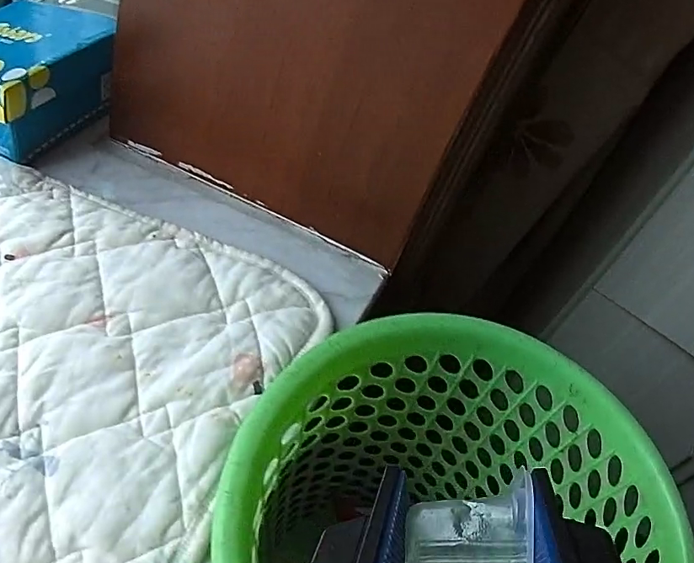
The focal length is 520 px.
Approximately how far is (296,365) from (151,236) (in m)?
0.185

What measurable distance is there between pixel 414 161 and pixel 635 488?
259mm

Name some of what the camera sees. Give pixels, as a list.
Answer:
- white quilt (0, 329)
- blue tissue box (17, 89)

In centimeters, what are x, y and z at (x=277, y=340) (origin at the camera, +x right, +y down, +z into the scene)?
(-4.4, 3.6, 32.1)

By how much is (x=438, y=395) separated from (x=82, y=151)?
37.5cm

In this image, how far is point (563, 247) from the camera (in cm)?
67.3

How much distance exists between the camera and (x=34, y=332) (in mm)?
289

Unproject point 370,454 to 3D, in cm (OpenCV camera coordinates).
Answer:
(1.5, 12.7, 36.7)

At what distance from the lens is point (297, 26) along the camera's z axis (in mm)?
311

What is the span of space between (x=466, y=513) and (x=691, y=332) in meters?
0.584

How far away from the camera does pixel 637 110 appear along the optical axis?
544mm

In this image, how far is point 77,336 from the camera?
295 millimetres

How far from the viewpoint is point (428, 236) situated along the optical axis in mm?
385

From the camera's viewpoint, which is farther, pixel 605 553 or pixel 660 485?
pixel 660 485

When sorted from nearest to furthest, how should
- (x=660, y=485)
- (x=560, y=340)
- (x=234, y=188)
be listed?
(x=660, y=485) → (x=234, y=188) → (x=560, y=340)

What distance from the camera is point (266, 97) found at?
0.354 meters

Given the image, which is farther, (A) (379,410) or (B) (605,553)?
(A) (379,410)

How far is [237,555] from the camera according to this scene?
181 mm
